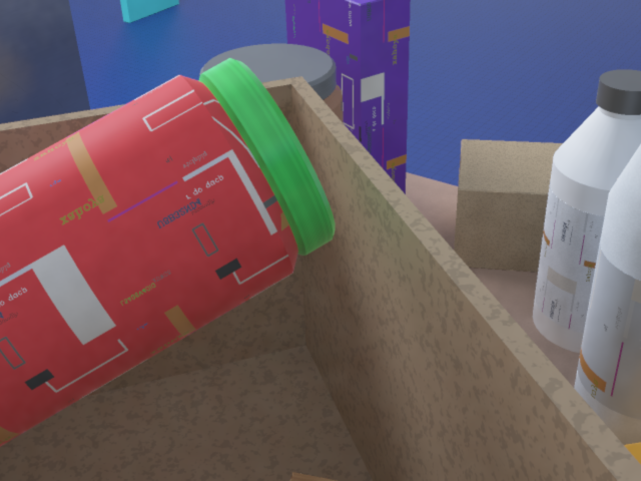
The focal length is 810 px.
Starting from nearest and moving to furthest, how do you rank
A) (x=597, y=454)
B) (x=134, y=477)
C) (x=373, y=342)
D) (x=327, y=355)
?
(x=597, y=454)
(x=373, y=342)
(x=134, y=477)
(x=327, y=355)

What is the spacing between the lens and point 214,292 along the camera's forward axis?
0.26 metres

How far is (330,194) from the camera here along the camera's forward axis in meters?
0.38

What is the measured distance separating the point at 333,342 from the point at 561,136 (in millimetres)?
1909

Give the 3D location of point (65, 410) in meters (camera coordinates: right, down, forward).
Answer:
(-0.143, 0.095, 0.451)

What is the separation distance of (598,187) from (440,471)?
19.4 centimetres

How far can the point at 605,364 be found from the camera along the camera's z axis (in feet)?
1.25

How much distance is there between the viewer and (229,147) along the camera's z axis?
0.25m

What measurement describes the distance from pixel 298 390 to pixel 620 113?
22.6cm

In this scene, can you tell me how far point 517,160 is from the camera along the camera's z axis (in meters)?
0.56

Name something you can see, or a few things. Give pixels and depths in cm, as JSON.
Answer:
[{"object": "box", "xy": [502, 202], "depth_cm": 53.0}, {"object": "jar", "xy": [89, 260], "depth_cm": 24.0}]

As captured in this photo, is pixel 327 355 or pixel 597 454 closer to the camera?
pixel 597 454

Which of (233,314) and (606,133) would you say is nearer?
(606,133)

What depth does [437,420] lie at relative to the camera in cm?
29.7

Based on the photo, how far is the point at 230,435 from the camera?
432mm

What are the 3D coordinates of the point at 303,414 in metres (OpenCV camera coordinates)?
(-0.009, 0.095, 0.443)

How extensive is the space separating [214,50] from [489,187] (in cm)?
248.8

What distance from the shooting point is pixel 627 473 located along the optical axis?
19.1 cm
